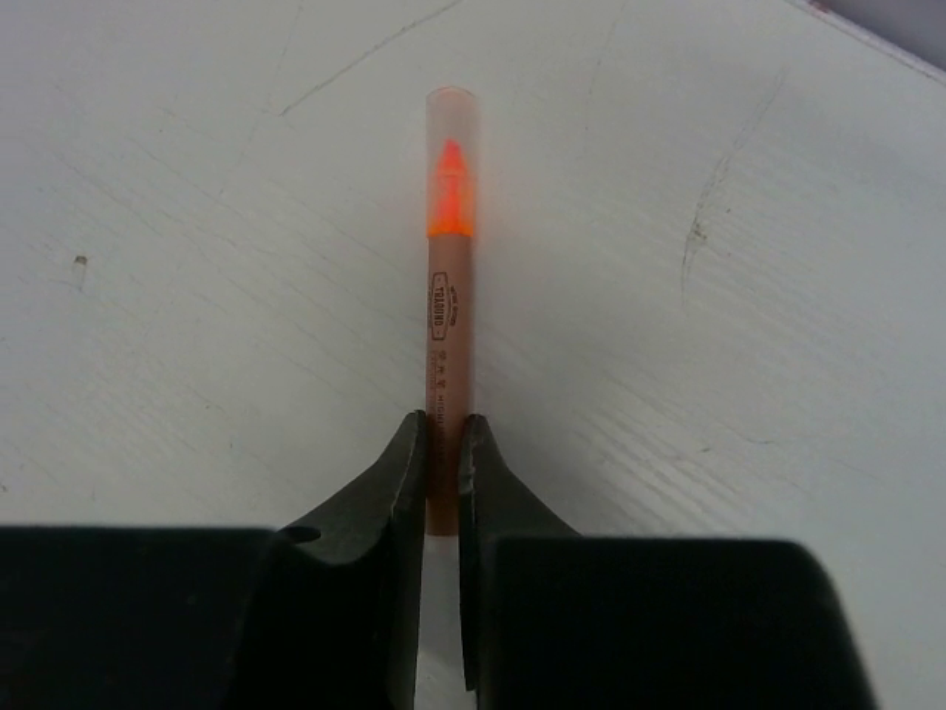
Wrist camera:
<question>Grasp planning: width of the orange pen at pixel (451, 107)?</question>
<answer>Approximately 11 mm.</answer>
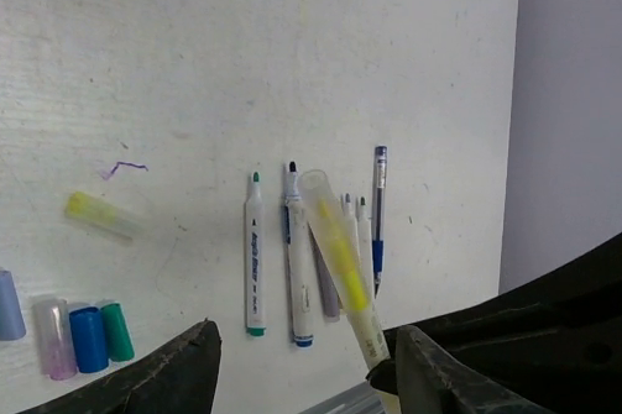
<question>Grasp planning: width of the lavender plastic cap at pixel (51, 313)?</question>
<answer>Approximately 15 mm.</answer>
